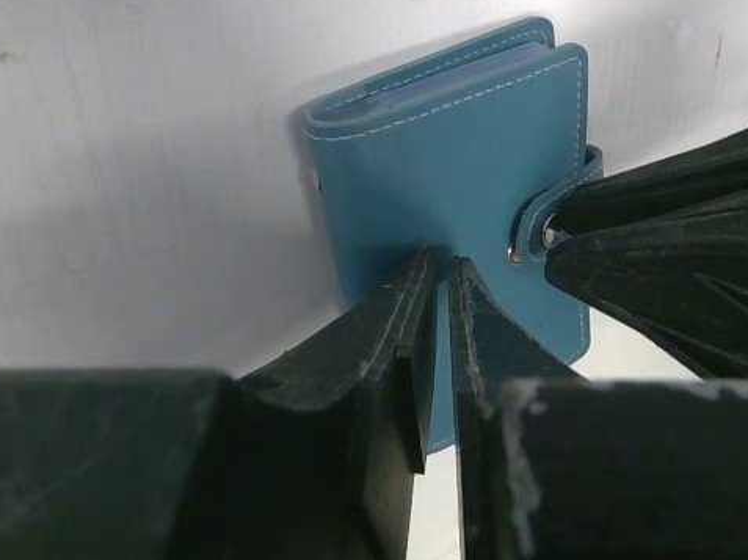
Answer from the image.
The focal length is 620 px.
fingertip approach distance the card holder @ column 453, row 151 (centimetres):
1.8
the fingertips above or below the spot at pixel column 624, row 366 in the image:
above
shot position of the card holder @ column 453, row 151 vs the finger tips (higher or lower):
higher
